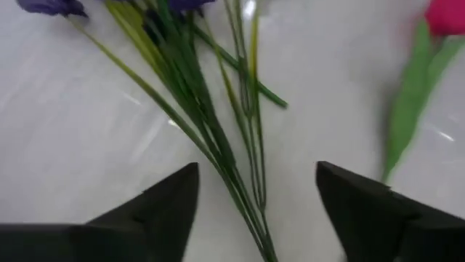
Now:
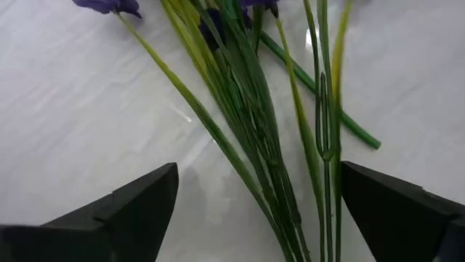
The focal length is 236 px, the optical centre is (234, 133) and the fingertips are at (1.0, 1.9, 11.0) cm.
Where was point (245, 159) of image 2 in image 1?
[194, 127]
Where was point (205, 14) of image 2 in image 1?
[147, 18]
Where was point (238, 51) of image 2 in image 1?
[176, 43]
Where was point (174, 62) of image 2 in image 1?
[125, 56]
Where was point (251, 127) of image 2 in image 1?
[196, 104]
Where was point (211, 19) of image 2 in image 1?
[151, 20]
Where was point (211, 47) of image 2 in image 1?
[155, 43]
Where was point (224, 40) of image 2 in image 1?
[164, 36]
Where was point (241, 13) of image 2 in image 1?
[175, 12]
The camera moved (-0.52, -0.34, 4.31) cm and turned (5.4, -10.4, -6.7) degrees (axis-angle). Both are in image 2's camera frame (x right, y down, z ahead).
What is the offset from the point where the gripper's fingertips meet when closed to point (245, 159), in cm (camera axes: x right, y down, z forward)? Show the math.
Same point in image 1: (194, 127)
Lens distortion: small
With the camera's turn undone = (194, 127) rotated by (-5.4, 10.4, 6.7) degrees = (237, 147)
Shift in y = 147 - 159 = -12 px
Pixels from centre = 147 - 133 = 14 px
Depth = (focal length × move down - pixels from centre × move ahead) / shift = (236 × (-0.34) - 14 × 4.31) / (-12) = (-80.24 - 60.34) / (-12) = -140.58 / (-12) = 11.7 cm
Right of the camera = (x - centre x) × depth / focal length = (245 - 234) × 11.7 / 236 = 0.5 cm
Down from the camera = (y - centre y) × depth / focal length = (159 - 133) × 11.7 / 236 = 1.3 cm
Offset = (right, down, depth) - fingertips = (0.5, 1.3, 11.7) - (1.0, 1.9, 11.0) = (-0.5, -0.6, 0.7) cm
Between the fingers? maybe
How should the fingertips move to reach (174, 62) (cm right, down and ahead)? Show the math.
Same point in image 1: (125, 56)
Lens distortion: small
With the camera's turn undone = (125, 56) rotated by (-5.4, 10.4, 6.7) degrees = (183, 75)
Shift in y = 75 - 62 = 13 px
Pixels from centre = 75 - 133 = -58 px
Depth = (focal length × move down - pixels from centre × move ahead) / shift = (236 × (-0.34) - (-58) × 4.31) / 13 = (-80.24 - (-249.98)) / 13 = 169.74 / 13 = 13.1 cm
Right of the camera = (x - centre x) × depth / focal length = (174 - 234) × 13.1 / 236 = -3.3 cm
Down from the camera = (y - centre y) × depth / focal length = (62 - 133) × 13.1 / 236 = -3.9 cm
Offset = (right, down, depth) - fingertips = (-3.3, -3.9, 13.1) - (1.0, 1.9, 11.0) = (-4.3, -5.8, 2.1) cm
Between the fingers? no
